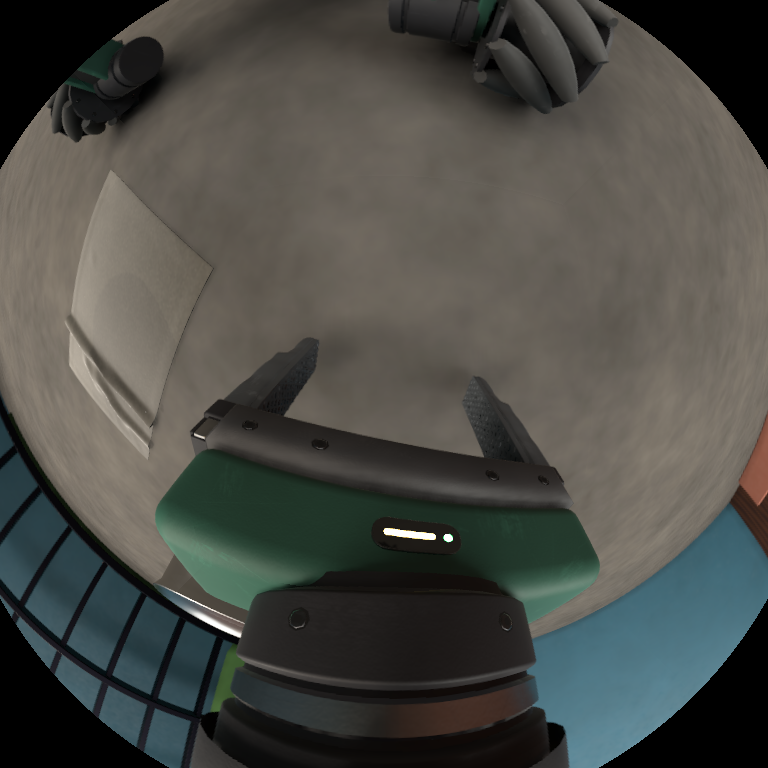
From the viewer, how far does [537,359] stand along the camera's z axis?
0.193 meters

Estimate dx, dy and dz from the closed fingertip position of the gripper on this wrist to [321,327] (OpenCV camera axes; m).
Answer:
(-0.054, -0.034, 0.005)

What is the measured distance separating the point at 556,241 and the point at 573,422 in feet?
0.566

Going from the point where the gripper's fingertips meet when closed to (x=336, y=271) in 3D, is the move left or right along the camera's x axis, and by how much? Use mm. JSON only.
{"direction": "left", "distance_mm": 40}

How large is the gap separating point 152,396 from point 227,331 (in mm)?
153

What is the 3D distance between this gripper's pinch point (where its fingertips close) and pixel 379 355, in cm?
2.1

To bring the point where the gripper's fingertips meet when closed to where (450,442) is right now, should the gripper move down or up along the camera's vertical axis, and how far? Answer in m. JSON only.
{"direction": "down", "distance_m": 0.061}

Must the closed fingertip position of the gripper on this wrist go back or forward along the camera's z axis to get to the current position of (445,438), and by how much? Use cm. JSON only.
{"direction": "forward", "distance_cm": 4.3}

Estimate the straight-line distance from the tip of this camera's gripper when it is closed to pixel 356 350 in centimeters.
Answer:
3.5

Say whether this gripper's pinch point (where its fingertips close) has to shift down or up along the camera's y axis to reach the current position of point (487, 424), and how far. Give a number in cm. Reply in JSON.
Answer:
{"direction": "down", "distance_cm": 3.1}

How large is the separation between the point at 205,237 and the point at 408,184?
0.164 meters

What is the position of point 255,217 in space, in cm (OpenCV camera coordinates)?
(-9.6, -12.4, 15.4)

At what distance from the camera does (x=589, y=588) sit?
1.630 ft

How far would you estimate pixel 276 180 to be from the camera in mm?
142

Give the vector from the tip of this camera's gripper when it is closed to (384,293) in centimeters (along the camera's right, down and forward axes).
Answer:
(-0.7, -5.5, -0.7)

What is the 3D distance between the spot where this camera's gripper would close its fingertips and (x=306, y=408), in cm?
8.7

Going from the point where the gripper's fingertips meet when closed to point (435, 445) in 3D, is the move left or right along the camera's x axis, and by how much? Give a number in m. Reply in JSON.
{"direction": "right", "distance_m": 0.040}

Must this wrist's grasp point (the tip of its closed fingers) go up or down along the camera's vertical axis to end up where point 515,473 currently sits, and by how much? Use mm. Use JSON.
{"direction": "down", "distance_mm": 36}

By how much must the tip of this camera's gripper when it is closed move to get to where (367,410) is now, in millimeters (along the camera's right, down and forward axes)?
(-21, 30, 34)

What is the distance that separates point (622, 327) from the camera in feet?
0.571
